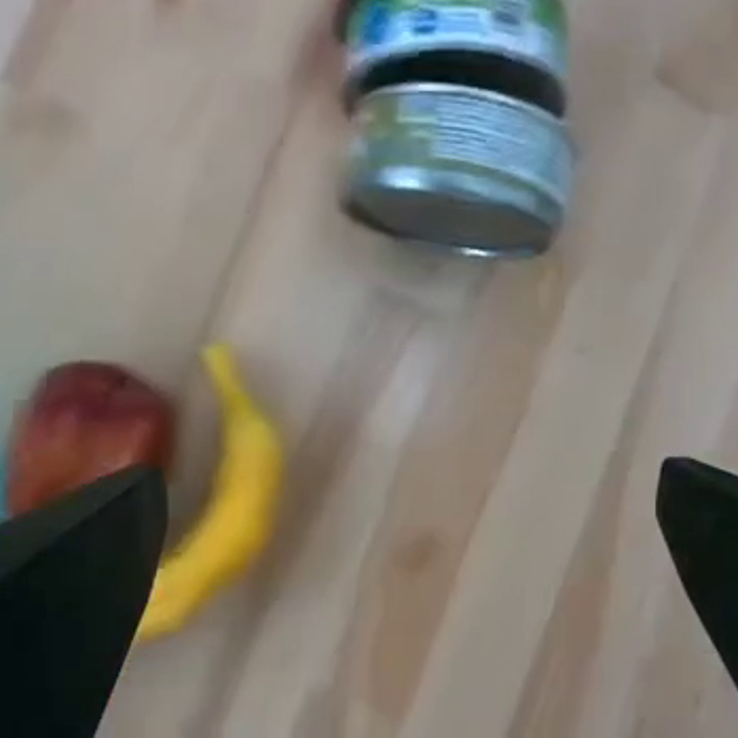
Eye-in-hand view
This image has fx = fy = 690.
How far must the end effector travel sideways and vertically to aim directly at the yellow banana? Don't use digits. Sixty millimetres to the left, then ninety-three millimetres down
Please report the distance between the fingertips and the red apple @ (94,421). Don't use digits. One hundred fifty-six millimetres
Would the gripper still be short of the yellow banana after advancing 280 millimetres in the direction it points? No
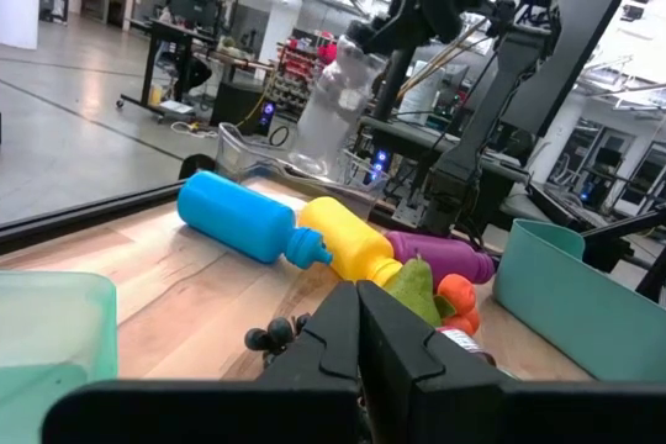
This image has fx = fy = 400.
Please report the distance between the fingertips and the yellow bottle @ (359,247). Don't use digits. Three hundred fifty-nine millimetres
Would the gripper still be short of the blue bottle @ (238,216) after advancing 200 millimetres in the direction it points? Yes
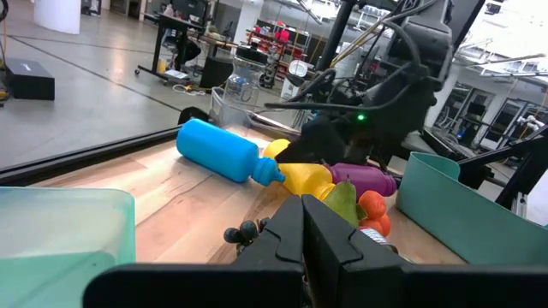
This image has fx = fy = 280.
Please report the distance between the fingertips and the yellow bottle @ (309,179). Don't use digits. Three hundred fifty-nine millimetres
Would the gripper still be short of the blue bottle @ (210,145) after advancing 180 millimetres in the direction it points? Yes
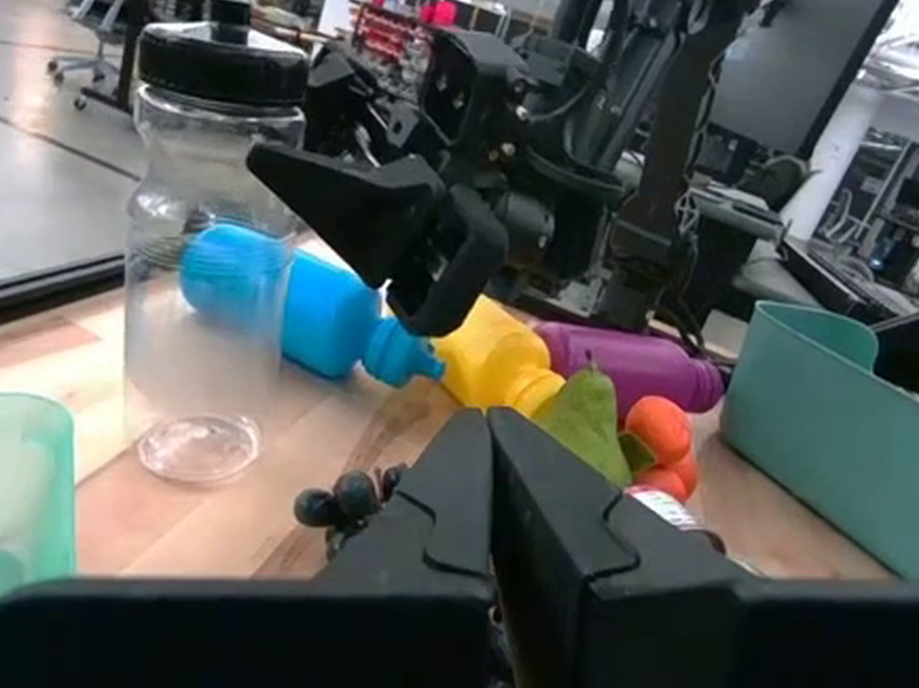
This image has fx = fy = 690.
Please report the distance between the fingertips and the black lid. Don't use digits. Two hundred nineteen millimetres
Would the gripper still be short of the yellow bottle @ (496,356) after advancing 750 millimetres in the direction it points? No
